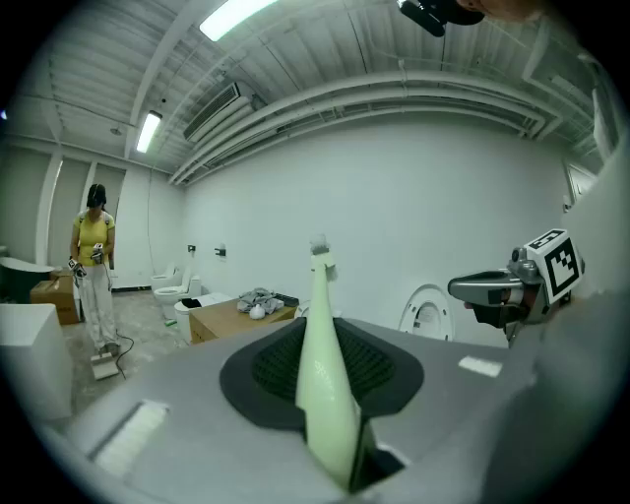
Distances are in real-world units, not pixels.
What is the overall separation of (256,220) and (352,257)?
1.16 metres

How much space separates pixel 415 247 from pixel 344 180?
0.83 meters

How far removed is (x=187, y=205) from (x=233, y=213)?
1808 mm

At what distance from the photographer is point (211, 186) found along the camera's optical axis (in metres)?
2.12

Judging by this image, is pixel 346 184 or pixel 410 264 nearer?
pixel 410 264

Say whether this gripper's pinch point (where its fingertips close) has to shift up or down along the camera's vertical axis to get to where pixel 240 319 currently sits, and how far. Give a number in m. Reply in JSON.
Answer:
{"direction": "down", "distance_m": 0.456}

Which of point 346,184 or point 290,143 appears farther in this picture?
point 290,143

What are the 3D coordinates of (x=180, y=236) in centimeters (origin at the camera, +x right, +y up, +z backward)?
(-295.2, 27.8, -253.7)

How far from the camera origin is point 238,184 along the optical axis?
181.6cm

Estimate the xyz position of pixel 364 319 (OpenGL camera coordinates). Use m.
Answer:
(0.395, -0.590, -1.159)

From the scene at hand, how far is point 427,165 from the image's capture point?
986mm

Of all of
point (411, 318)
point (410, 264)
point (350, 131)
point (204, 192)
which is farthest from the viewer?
point (204, 192)

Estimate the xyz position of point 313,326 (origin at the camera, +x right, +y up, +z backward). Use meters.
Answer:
(-0.003, -0.054, -0.097)

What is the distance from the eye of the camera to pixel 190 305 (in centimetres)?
125.6

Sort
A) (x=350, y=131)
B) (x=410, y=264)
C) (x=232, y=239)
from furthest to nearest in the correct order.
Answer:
1. (x=232, y=239)
2. (x=350, y=131)
3. (x=410, y=264)

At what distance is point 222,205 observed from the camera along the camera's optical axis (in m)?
1.94

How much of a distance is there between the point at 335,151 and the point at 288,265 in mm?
1225

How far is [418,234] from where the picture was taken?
40.26 inches

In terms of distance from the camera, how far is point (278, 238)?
1512 mm

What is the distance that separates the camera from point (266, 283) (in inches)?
61.34

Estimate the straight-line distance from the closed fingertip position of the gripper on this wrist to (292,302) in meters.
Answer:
1.34

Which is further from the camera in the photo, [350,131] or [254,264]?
[254,264]

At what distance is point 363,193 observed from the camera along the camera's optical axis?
3.925 feet

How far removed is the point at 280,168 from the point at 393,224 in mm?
1335

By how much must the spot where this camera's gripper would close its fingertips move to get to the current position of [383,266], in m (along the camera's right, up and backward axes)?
(0.512, -0.079, -1.013)

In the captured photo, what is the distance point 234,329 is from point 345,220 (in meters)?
1.16

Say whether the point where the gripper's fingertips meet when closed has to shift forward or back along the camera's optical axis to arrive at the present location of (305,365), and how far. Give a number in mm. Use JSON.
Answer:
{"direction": "back", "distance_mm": 34}
